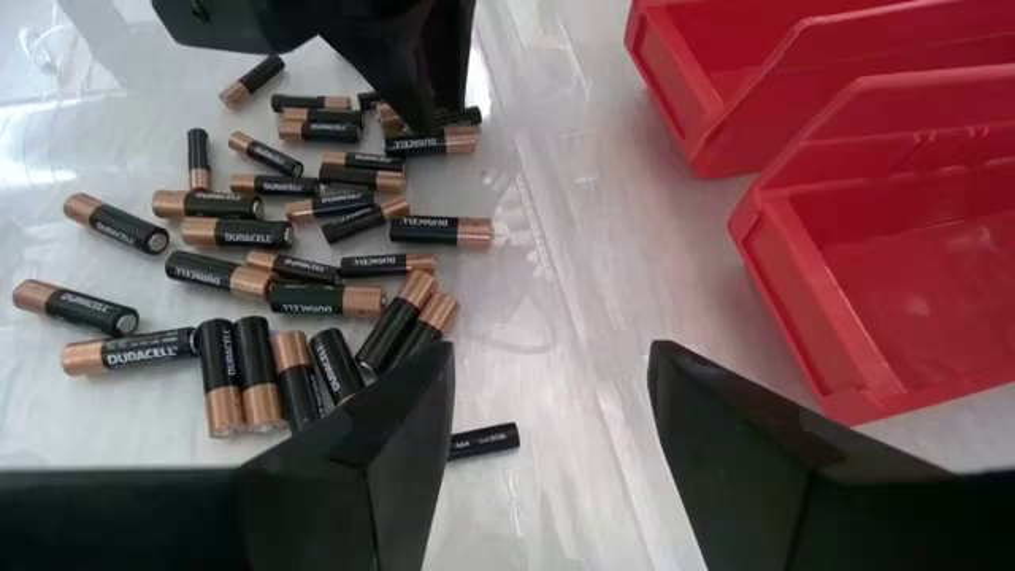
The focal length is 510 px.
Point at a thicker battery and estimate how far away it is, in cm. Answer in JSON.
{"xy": [86, 208], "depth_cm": 24.0}
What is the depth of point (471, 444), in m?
0.199
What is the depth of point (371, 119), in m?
0.293
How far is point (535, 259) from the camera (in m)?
0.250
